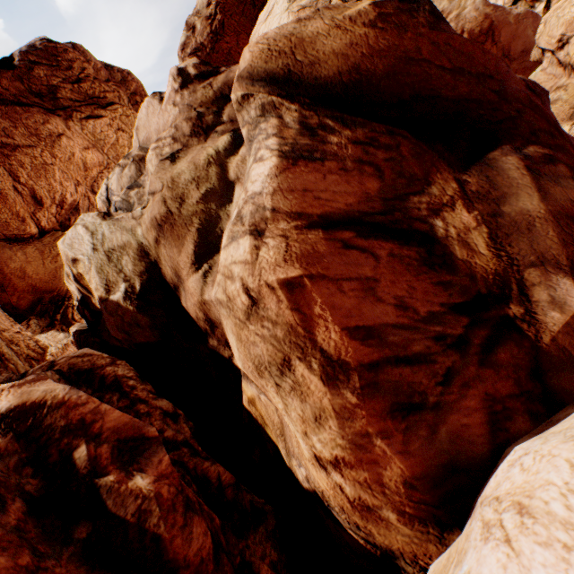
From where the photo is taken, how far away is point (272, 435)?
5918 mm

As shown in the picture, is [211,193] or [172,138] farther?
[172,138]

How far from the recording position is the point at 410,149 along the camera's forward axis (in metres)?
5.48

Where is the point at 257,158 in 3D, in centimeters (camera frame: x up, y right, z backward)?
(229, -52, -510)

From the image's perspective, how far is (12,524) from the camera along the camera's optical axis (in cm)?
262

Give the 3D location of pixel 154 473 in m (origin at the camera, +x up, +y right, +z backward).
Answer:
(-2.52, -1.79, -3.89)

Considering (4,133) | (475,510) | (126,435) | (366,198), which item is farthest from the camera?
(4,133)

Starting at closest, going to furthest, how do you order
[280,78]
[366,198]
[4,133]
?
1. [366,198]
2. [280,78]
3. [4,133]

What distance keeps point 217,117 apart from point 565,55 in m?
23.0

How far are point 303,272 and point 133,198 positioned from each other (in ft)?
29.9

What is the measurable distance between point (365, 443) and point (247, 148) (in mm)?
5541

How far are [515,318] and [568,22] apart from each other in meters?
23.3

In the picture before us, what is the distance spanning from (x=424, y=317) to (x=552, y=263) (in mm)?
2266

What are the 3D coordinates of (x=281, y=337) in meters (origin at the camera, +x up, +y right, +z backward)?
(-0.68, -0.08, -3.83)

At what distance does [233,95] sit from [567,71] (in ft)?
77.5

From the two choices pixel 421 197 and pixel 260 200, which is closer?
pixel 260 200

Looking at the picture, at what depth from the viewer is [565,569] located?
6.92ft

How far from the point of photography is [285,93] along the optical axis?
5.54 meters

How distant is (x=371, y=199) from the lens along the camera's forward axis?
5.18 meters

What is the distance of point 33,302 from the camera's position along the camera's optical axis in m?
21.4

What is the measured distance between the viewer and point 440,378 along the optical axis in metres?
4.07

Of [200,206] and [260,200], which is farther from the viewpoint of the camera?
[200,206]

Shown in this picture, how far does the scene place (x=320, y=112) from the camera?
5449 mm
